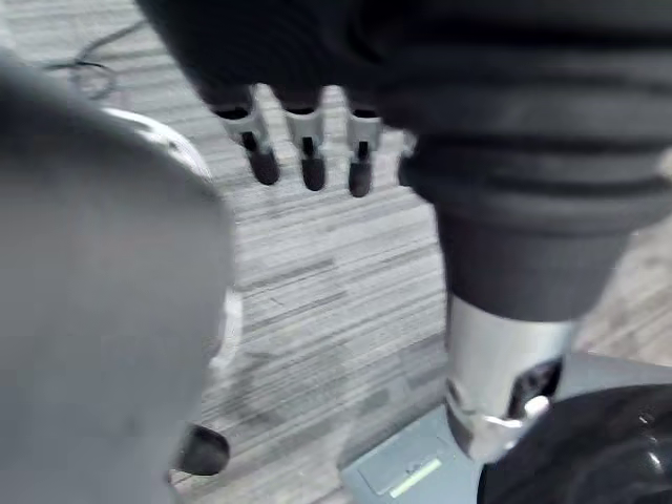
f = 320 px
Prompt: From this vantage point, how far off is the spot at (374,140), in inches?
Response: 6.3 in

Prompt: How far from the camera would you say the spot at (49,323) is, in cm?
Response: 7.1 cm

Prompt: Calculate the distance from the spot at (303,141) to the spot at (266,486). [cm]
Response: 57.2 cm

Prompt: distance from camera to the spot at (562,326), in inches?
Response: 2.6 in

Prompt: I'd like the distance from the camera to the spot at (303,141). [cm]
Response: 17.2 cm

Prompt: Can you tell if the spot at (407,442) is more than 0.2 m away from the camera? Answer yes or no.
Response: yes

